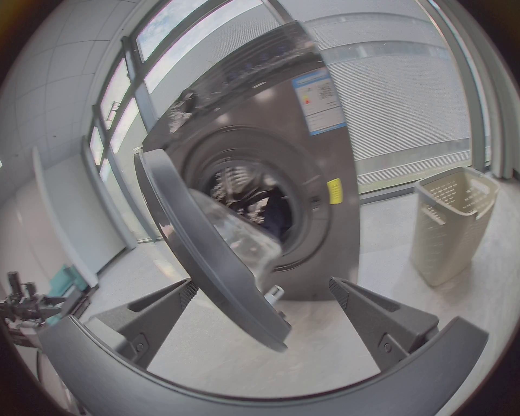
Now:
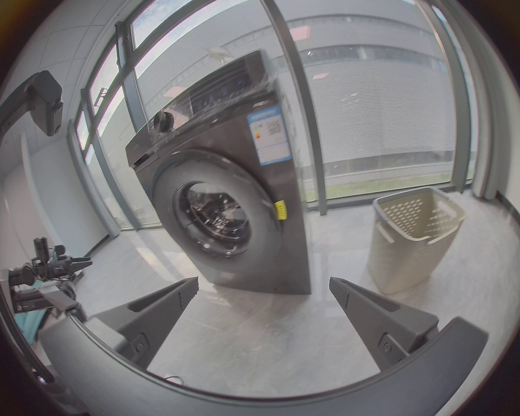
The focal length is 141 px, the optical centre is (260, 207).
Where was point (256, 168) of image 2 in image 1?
[304, 140]
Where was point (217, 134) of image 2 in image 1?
[255, 104]
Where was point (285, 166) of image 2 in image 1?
[339, 135]
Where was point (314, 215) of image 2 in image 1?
hidden
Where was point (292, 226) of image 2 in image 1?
[345, 212]
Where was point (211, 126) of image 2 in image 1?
[250, 95]
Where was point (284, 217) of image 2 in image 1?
[339, 200]
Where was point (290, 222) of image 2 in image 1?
[344, 206]
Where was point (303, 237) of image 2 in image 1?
[358, 224]
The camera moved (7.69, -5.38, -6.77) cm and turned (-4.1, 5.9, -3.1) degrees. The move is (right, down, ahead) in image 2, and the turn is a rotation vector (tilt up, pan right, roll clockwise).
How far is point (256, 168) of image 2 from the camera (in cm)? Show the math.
Match in image 1: (304, 140)
Lens distortion: too large to triangulate
Depth ~ 31.2 cm
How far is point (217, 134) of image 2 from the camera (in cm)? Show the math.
Match in image 1: (255, 104)
Lens distortion: too large to triangulate
Depth ~ 28.8 cm
